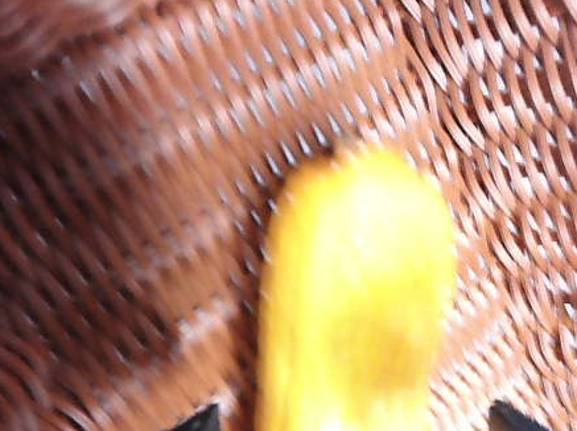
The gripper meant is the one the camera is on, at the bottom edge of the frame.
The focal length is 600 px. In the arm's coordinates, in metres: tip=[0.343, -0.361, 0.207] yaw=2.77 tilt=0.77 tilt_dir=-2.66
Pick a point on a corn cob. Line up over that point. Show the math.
Corn cob: pixel (346, 381)
Going straight down, the gripper lands at: (257, 422)
Gap right in the picture ≈ 0.018 m
Gap up in the picture ≈ 0.011 m
Picture right, in the arm's axes = (cos(yaw), sin(yaw)) = (cos(2.77), sin(2.77)) = (-0.932, 0.363)
Picture up, in the arm's axes = (-sin(yaw), cos(yaw)) = (-0.363, -0.932)
Move = gap right · picture right + gap up · picture up = 0.018 · (-0.932, 0.363) + 0.011 · (-0.363, -0.932) = (-0.021, -0.004) m
New position = tip + move = (0.343, -0.361) + (-0.021, -0.004) = (0.322, -0.365) m
Distance to move = √((-0.021)² + (-0.004)²) = 0.021 m
Lined up before moving (within 0.02 m)? 0.021 ≥ 0.02, so no
